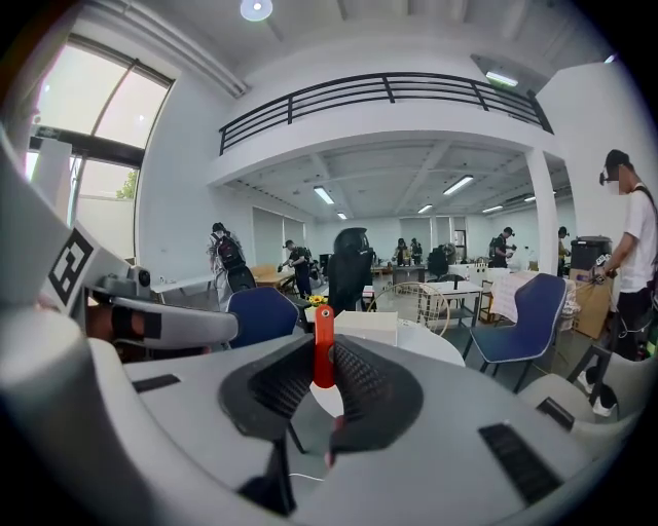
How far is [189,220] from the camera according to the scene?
1.993 metres

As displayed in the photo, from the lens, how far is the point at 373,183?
3.558 metres

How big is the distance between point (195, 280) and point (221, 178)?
172.5 cm

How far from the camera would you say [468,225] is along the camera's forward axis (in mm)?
4072

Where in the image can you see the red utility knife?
[324,343]

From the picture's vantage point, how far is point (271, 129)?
2006mm

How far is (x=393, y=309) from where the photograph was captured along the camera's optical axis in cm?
291.3

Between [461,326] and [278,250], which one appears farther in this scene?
[278,250]

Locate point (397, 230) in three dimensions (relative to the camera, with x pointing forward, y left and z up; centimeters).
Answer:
(513.0, -246.5, 105.8)

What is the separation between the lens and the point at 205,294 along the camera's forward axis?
1.951m

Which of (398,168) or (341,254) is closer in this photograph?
(341,254)

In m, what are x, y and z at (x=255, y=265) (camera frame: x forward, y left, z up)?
(3.651, 1.778, -0.121)

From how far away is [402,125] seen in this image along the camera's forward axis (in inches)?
53.49

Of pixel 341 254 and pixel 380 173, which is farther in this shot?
pixel 380 173

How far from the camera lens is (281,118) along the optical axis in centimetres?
193.8

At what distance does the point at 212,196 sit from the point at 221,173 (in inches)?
20.44

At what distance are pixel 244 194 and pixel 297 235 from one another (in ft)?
8.181

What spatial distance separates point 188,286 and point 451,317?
3.270m
